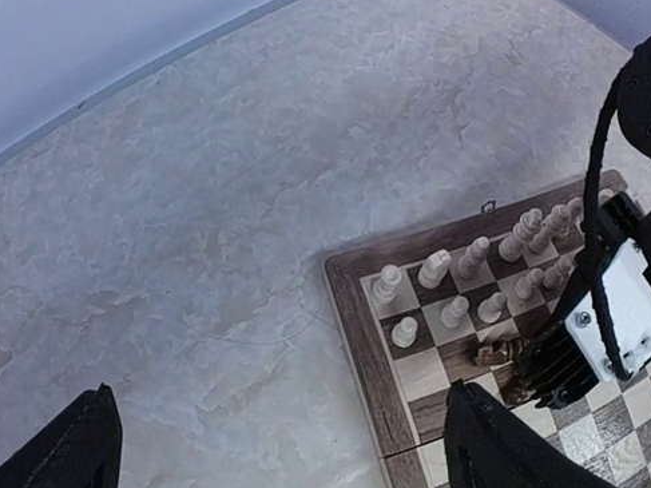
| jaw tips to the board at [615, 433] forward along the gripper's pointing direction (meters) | 0.069 |
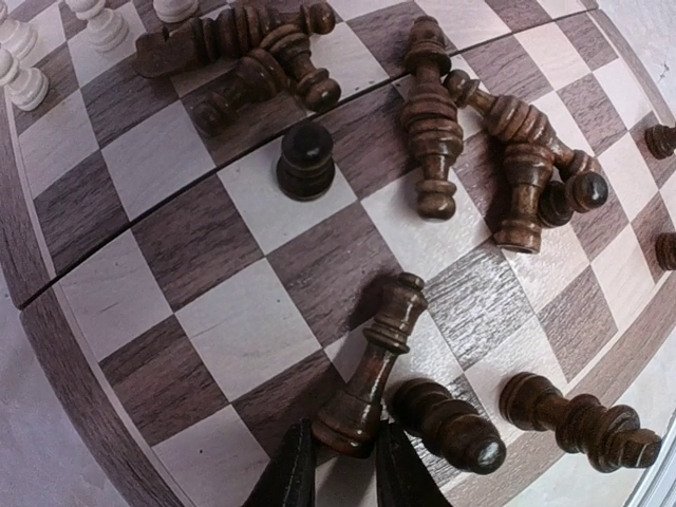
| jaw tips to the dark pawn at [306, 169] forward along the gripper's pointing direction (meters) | 0.019 |
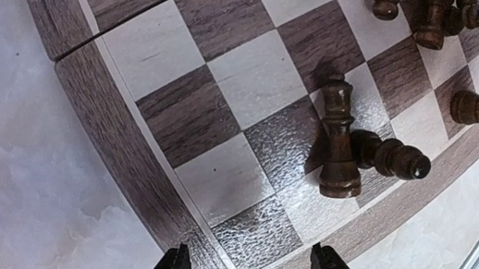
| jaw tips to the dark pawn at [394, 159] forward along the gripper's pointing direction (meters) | 0.022 |
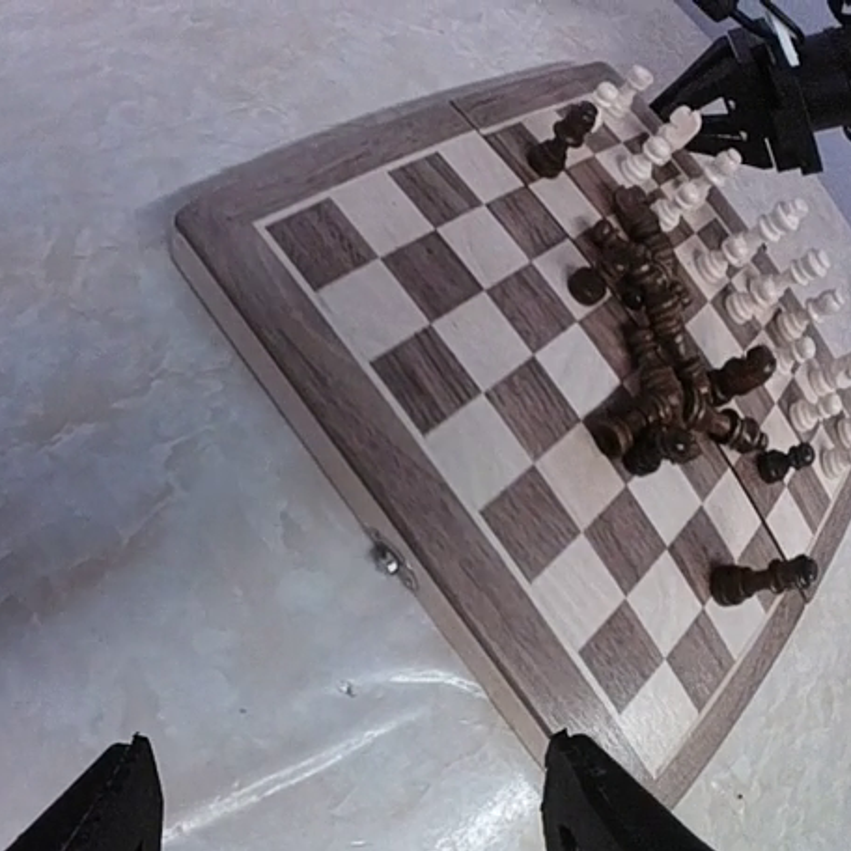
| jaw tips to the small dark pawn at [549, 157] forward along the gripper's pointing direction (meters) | 0.242 |
